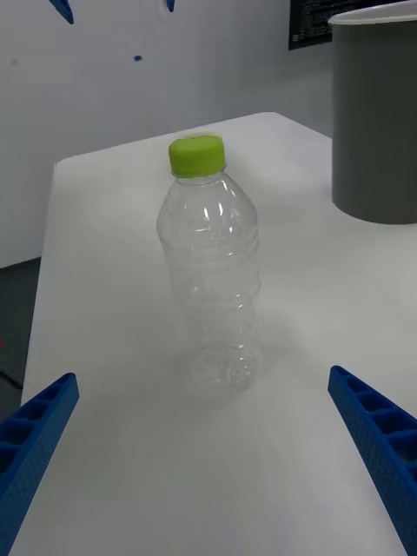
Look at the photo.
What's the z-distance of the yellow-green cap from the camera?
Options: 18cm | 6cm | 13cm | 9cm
18cm
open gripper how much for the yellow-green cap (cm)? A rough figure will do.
3cm
